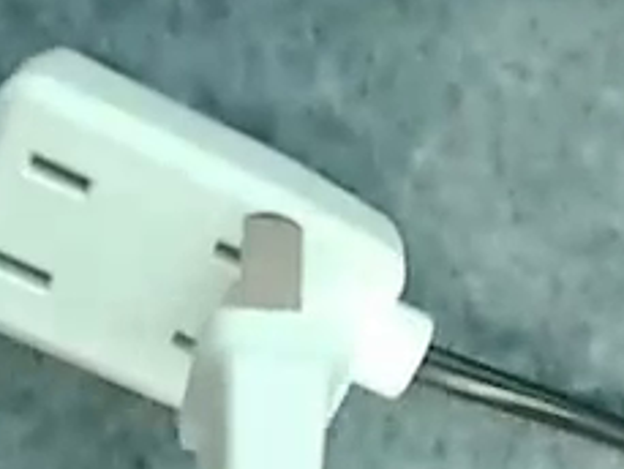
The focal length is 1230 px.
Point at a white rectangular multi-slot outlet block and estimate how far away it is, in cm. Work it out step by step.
Location: (94, 233)
Opposite edges: (136, 390), (247, 141)
Size in the image = sqrt((247 - 136)^2 + (390 - 141)^2) = 273 px
Physical size: about 3.1 cm
Distance from the camera = focal length * physical size / size in the image = 1230 * 3.1 / 273 = 14.0 cm
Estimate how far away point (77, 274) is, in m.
0.14
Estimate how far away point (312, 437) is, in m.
0.13
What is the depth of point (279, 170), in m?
0.14
